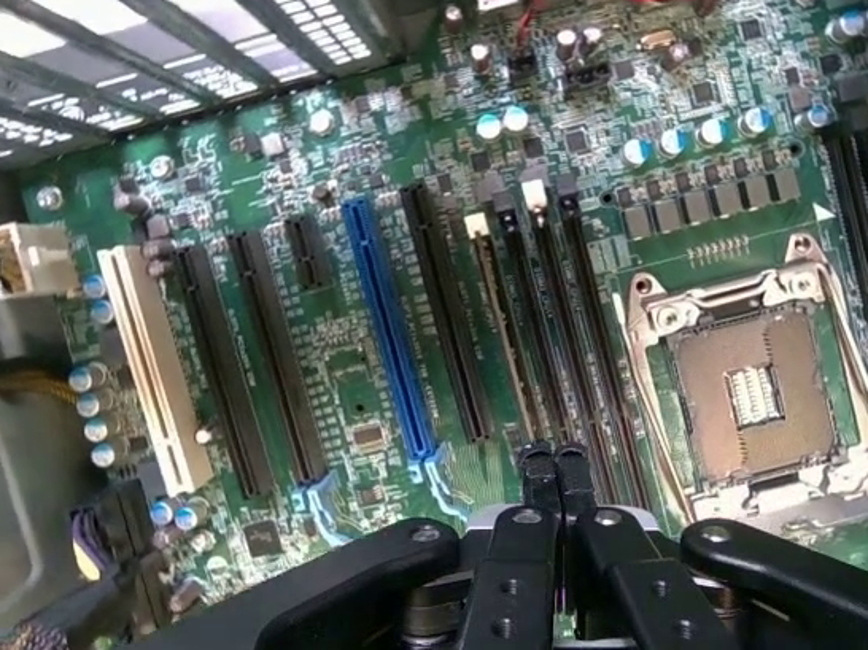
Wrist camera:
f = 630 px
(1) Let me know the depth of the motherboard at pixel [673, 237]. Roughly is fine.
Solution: 22 cm.
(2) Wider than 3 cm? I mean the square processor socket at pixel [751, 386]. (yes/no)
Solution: Yes.
